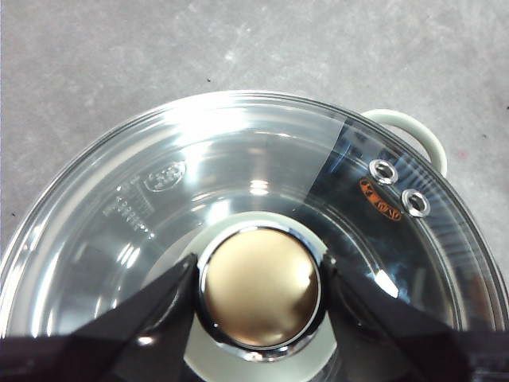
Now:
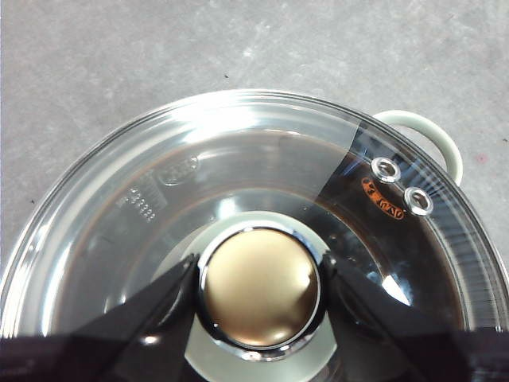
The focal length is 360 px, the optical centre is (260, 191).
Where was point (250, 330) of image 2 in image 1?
moved
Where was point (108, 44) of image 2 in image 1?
[86, 50]
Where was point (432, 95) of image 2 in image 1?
[412, 94]
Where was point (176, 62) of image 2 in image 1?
[157, 67]
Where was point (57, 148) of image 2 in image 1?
[37, 158]
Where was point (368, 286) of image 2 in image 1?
on the gripper
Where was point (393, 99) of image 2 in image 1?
[375, 99]
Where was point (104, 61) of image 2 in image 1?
[83, 68]
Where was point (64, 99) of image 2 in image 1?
[42, 107]
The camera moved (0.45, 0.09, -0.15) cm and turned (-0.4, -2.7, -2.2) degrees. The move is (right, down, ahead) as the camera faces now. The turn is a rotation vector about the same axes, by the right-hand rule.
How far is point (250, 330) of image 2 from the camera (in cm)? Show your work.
Match in image 1: it moved, so can't triangulate
Depth by eye ≈ 11.5 cm
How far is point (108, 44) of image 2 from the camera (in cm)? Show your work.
Match in image 1: (86, 50)
Lens distortion: small
Without the rotation = (86, 50) rotated by (0.4, 2.7, 2.2) degrees = (111, 44)
Parallax in x = 111 - 108 = 3 px, too small to triangulate
Depth by eye ≈ 40.6 cm
